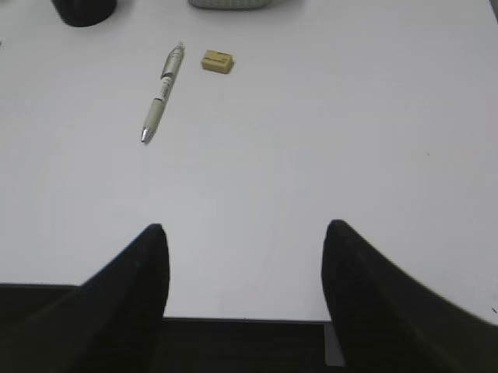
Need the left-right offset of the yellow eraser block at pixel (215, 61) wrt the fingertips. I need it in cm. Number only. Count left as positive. 2.9
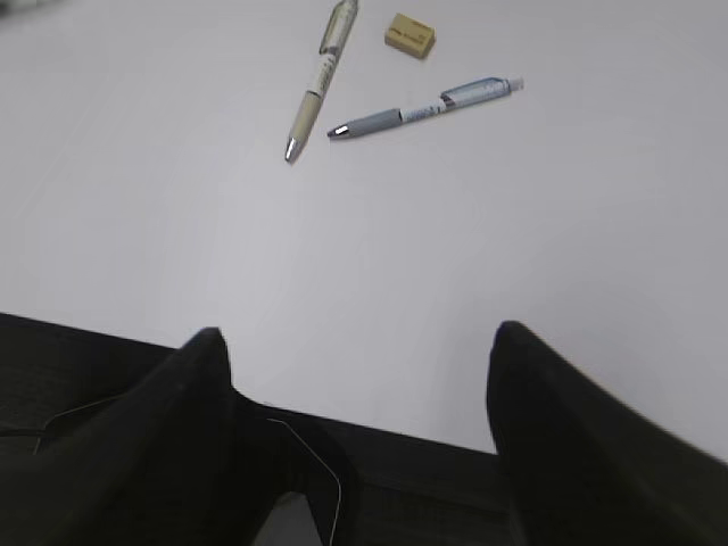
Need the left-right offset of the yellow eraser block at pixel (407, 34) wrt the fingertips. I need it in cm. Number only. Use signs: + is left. -4.1
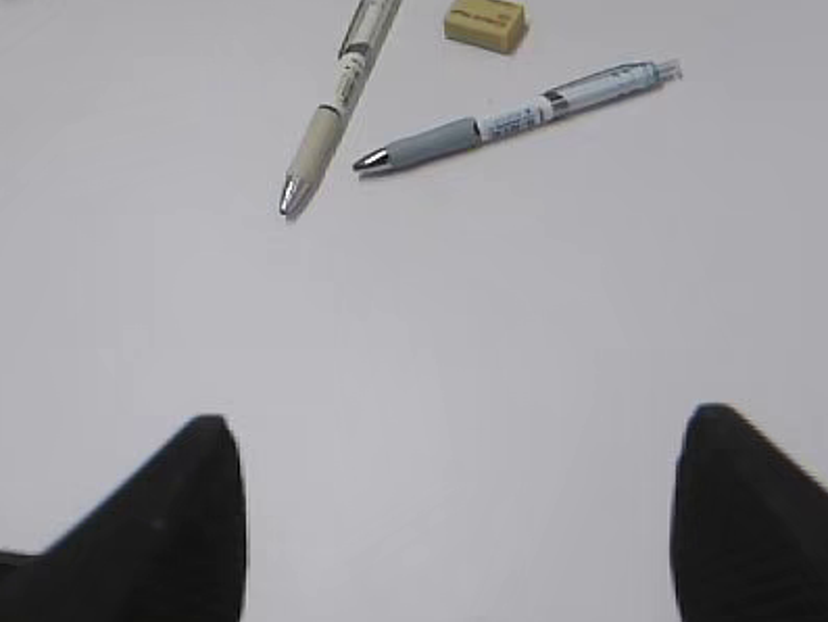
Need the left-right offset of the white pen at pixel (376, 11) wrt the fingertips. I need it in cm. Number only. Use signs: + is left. 3.1
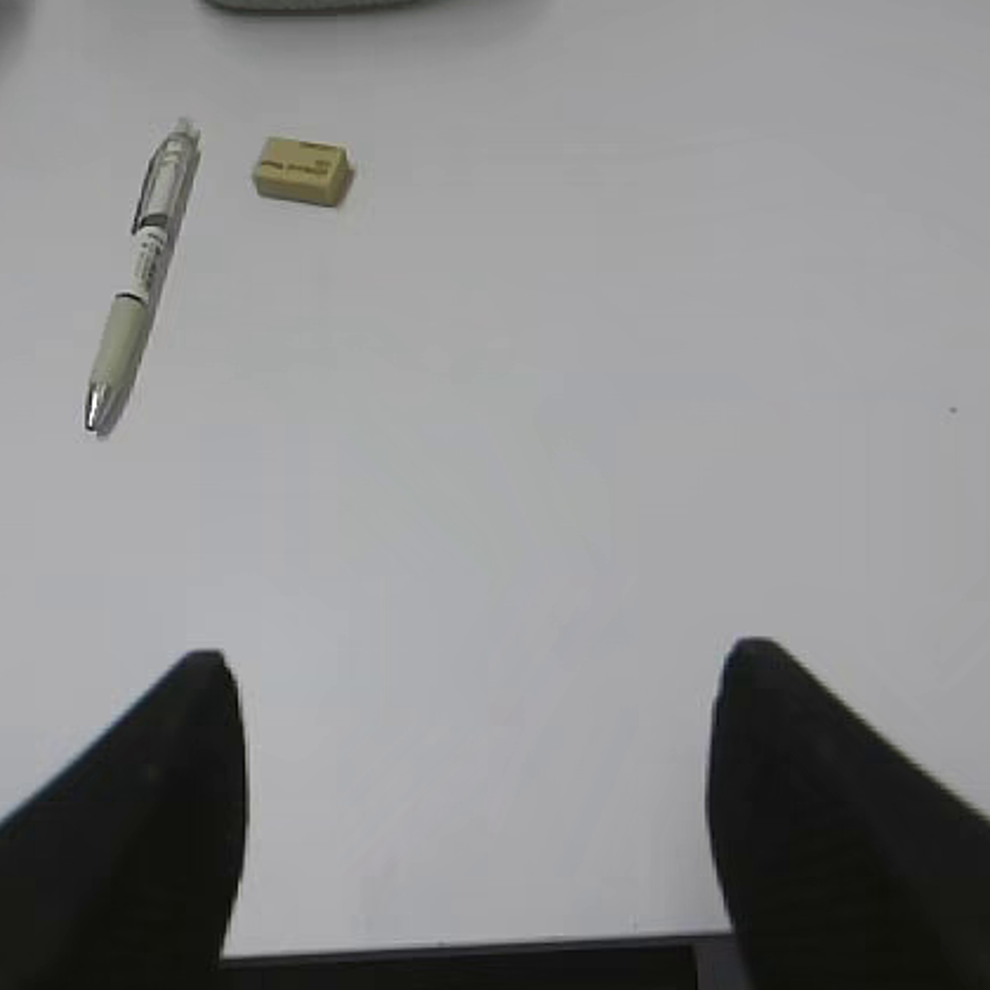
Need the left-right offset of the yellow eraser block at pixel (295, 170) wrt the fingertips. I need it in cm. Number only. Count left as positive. 6.3
